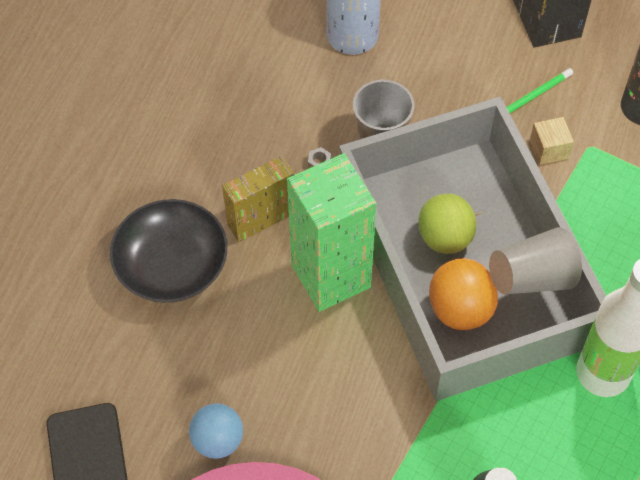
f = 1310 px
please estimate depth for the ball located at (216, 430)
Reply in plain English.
1.34 m from the camera.

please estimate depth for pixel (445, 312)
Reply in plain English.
1.40 m from the camera.

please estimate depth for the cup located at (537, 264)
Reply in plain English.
1.37 m from the camera.

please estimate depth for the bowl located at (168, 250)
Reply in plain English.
1.50 m from the camera.

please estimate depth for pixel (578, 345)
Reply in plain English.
1.42 m from the camera.

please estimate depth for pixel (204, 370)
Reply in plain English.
1.43 m from the camera.

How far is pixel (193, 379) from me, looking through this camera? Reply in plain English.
Pixel (193, 379) sits about 1.43 m away.

